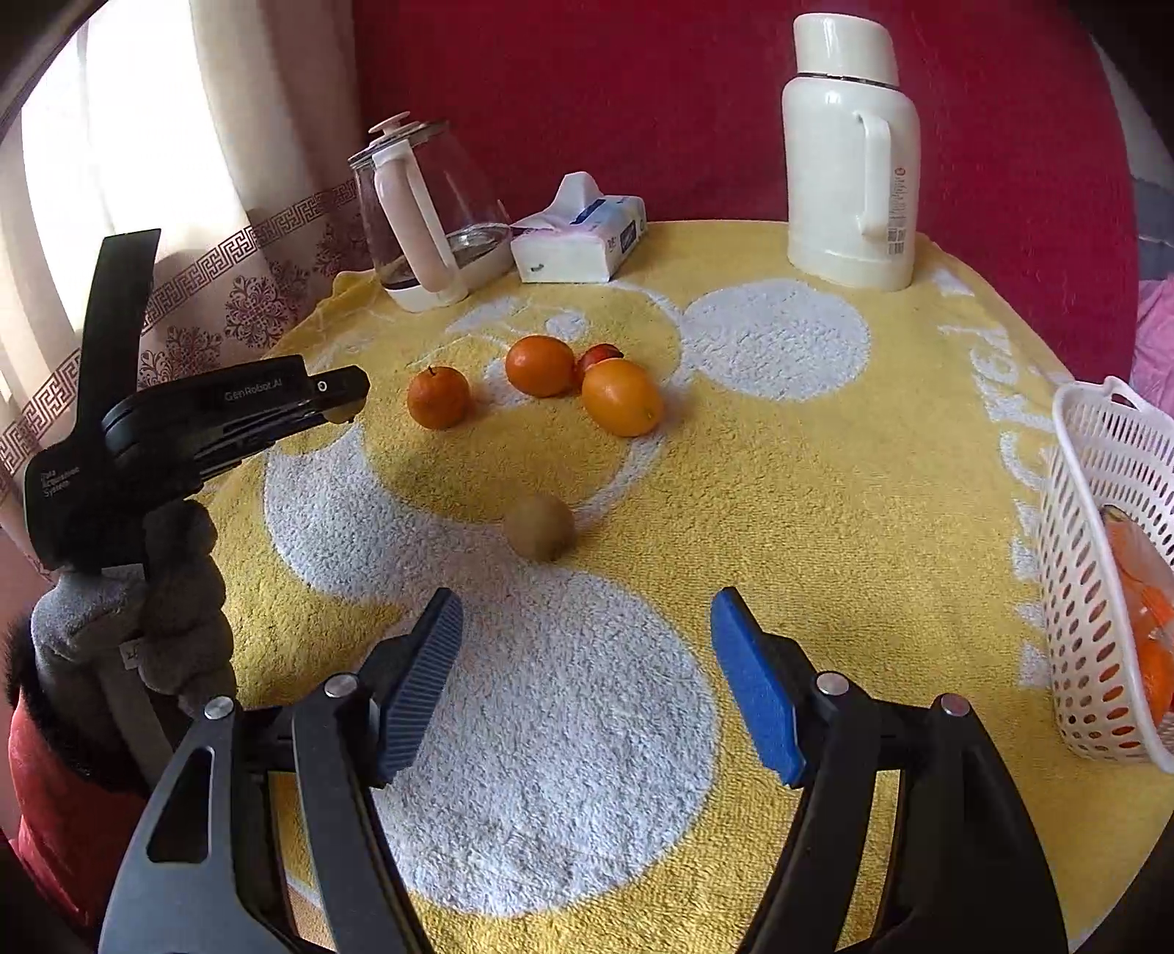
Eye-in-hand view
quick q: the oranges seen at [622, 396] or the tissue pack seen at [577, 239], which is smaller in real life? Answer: The oranges
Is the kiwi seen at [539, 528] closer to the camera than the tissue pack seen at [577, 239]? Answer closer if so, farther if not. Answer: Closer
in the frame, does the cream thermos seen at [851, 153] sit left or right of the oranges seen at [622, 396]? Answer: Right
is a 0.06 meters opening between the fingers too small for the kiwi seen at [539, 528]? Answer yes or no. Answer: No
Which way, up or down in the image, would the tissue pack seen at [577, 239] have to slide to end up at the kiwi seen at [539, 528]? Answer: Down
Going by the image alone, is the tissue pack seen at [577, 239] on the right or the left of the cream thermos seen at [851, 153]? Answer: Left
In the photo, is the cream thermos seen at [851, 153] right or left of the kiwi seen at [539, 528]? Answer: Right
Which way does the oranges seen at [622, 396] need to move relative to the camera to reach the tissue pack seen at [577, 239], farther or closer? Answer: Farther
